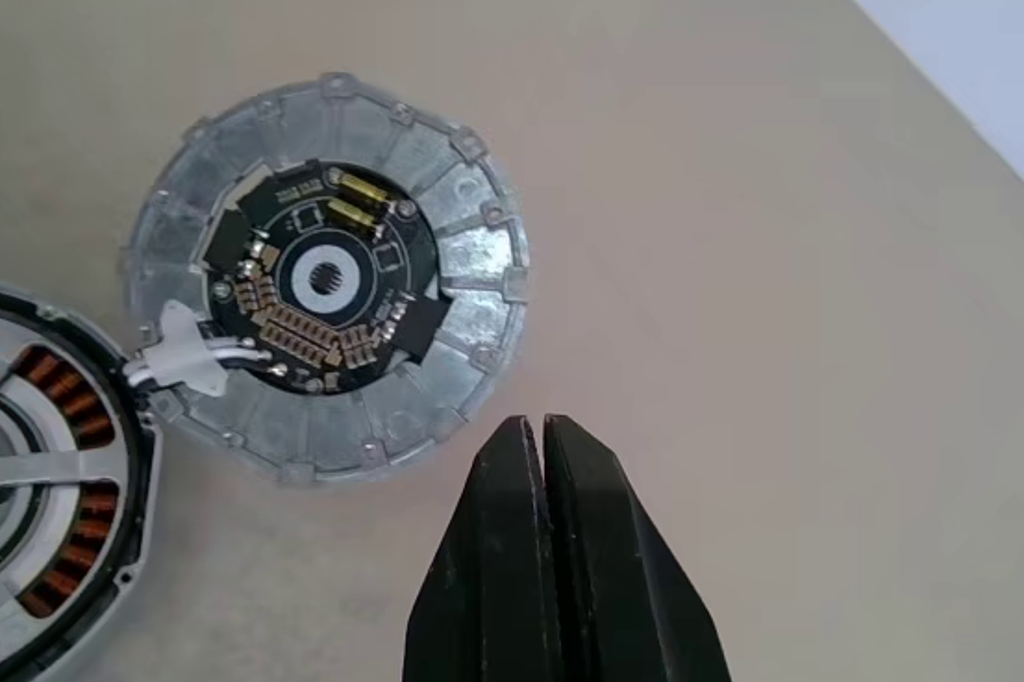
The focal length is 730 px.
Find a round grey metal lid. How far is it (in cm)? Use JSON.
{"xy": [319, 434], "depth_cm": 14.6}
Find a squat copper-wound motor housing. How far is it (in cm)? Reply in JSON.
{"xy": [326, 251], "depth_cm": 15.2}
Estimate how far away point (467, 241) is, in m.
0.15
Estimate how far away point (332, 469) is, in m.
0.14
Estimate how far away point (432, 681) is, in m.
0.06
